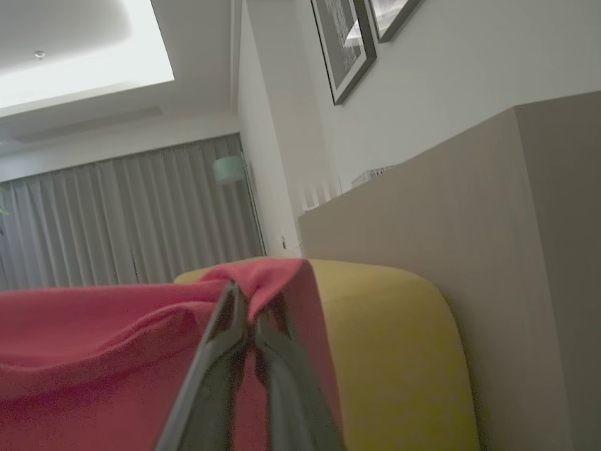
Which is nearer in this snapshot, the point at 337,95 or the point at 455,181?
the point at 455,181

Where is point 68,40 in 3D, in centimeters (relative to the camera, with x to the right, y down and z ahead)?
(-168.6, -136.8, 239.2)

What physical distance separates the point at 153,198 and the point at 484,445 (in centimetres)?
374.5

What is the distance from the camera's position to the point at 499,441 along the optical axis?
2.081 feet

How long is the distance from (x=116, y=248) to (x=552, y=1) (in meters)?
3.88

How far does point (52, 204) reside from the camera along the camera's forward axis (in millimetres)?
3498

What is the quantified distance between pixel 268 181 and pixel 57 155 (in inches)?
103.35

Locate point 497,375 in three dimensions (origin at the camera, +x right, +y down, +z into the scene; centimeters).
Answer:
(34.1, 26.2, 62.3)

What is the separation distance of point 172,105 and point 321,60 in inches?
87.12

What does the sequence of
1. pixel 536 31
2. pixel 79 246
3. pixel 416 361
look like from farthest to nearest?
1. pixel 79 246
2. pixel 536 31
3. pixel 416 361

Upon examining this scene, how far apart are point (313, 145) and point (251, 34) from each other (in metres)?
0.75

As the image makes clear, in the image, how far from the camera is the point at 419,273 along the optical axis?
831 millimetres

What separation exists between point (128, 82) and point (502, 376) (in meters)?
3.32

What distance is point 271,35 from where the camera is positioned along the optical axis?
208.1cm

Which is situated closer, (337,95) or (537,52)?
(537,52)

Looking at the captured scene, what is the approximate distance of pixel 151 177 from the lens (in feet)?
12.35

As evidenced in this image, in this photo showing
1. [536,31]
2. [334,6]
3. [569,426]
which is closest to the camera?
[569,426]

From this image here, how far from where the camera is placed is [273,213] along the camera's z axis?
2.68m

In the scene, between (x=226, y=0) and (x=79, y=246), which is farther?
(x=79, y=246)

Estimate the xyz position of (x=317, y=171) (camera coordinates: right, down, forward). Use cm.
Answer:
(9.3, -30.7, 205.4)

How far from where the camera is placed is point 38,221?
3447 mm

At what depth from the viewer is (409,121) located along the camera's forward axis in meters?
1.26

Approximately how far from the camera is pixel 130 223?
3.66 m
